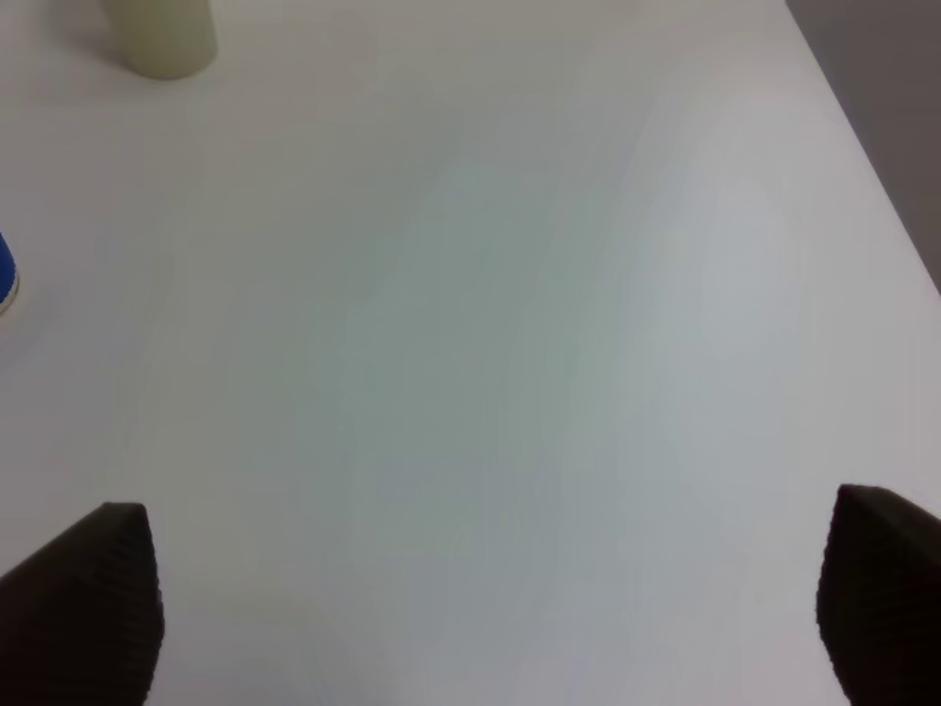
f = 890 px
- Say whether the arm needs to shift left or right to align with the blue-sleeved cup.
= left
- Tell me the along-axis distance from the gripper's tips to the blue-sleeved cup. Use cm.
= 28.7
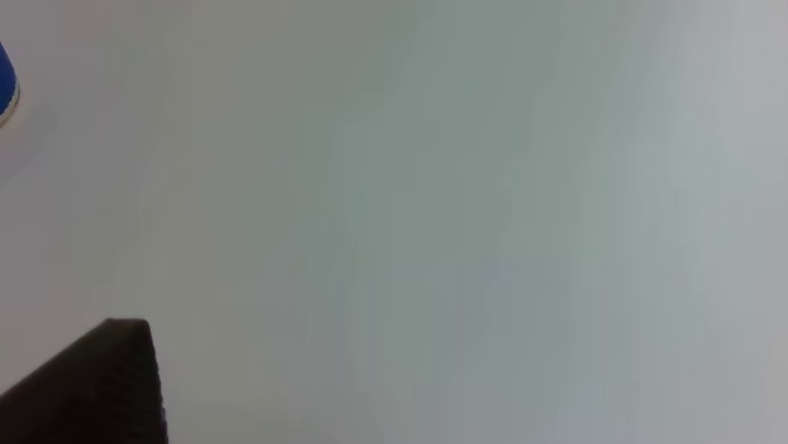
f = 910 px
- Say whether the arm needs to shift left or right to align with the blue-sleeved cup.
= left
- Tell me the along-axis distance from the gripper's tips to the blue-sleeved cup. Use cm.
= 28.6
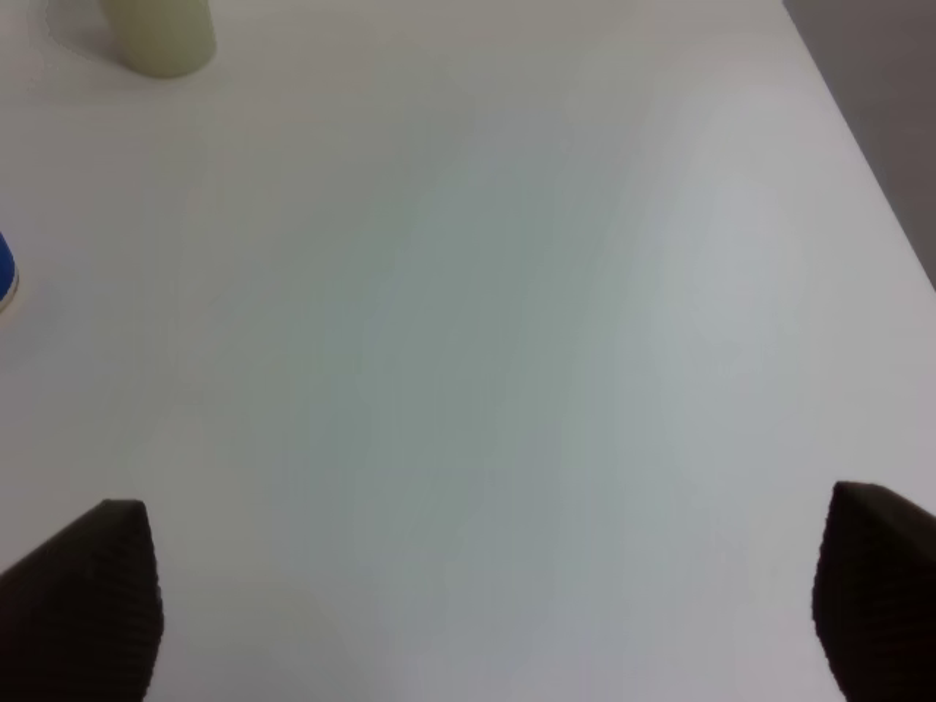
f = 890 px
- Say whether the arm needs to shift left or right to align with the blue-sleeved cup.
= left
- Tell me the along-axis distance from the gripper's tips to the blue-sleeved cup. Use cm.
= 28.8
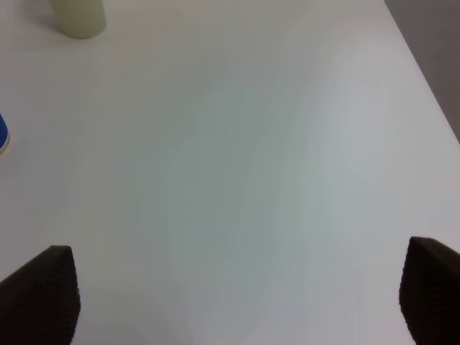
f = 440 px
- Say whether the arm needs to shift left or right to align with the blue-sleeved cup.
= left
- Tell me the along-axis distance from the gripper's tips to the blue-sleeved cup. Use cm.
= 28.7
